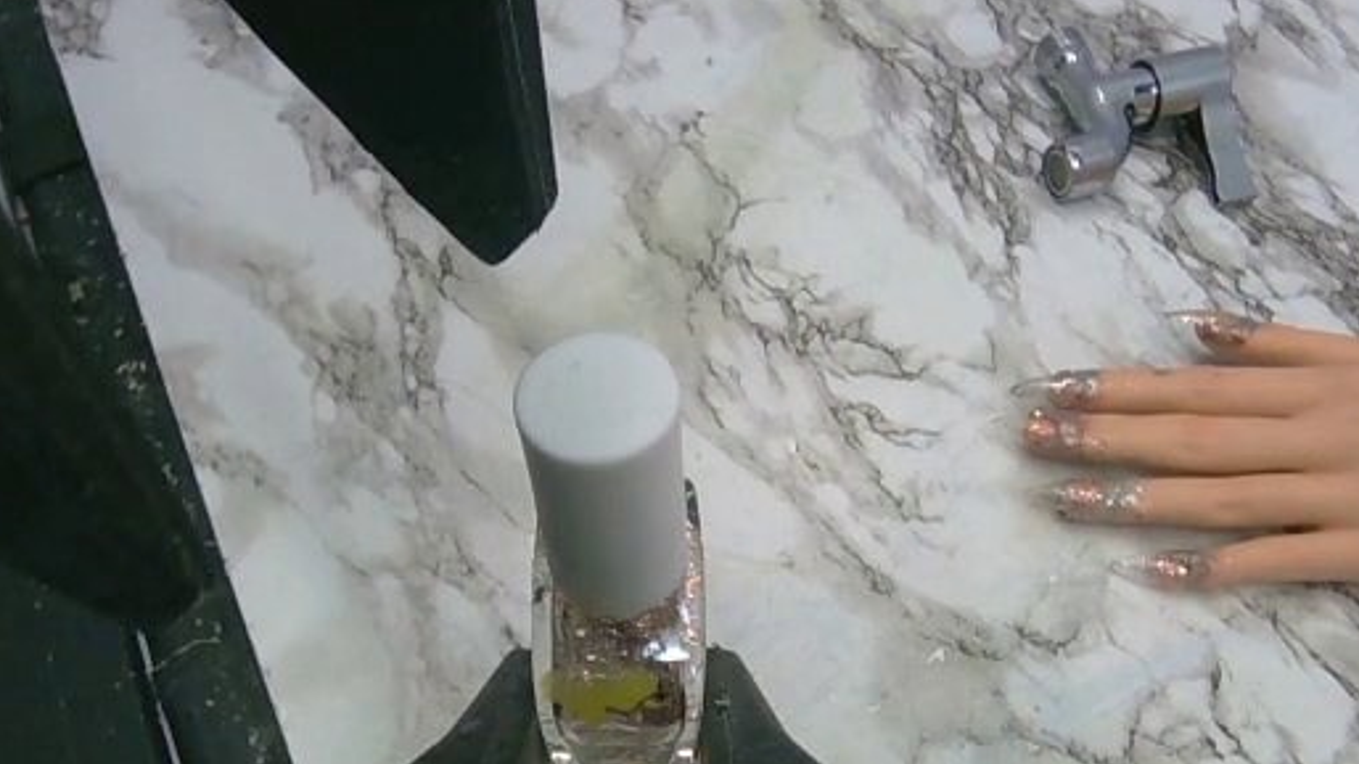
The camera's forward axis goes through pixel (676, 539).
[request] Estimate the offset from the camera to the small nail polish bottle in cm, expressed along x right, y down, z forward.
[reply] -0.6, 0.1, 10.5
